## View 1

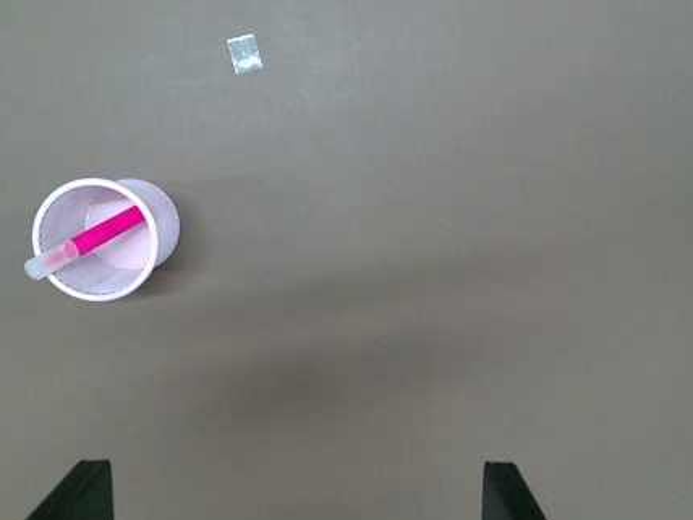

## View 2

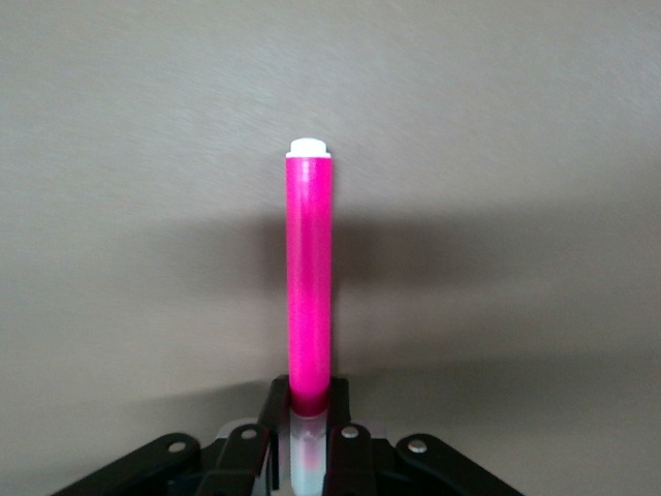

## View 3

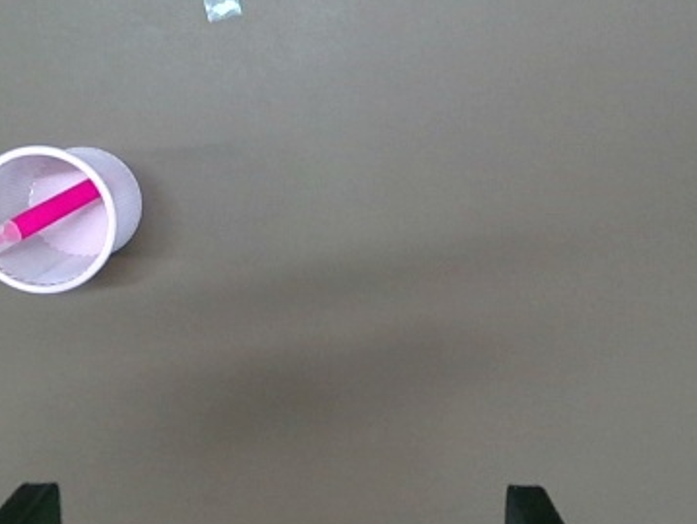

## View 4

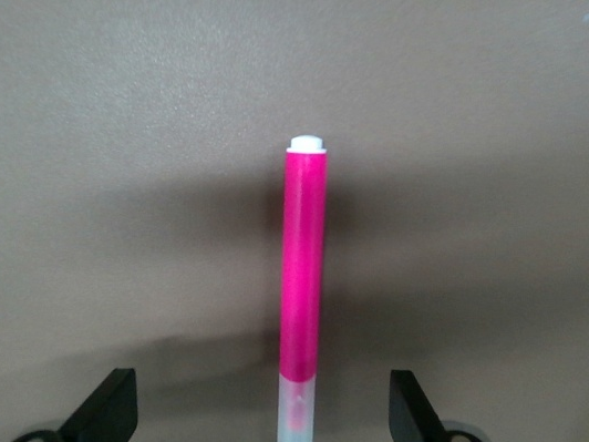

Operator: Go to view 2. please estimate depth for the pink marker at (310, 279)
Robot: 132 mm
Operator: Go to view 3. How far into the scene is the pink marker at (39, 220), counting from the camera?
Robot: 464 mm
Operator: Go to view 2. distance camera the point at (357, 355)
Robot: 159 mm
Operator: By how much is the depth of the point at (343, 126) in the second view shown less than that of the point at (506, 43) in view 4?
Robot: 27 mm
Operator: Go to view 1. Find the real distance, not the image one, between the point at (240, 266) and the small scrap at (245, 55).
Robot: 182 mm
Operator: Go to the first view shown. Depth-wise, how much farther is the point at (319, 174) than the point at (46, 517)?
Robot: 426 mm
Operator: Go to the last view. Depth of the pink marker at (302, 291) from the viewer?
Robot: 160 mm
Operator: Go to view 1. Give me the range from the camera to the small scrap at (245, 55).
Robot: 525 mm
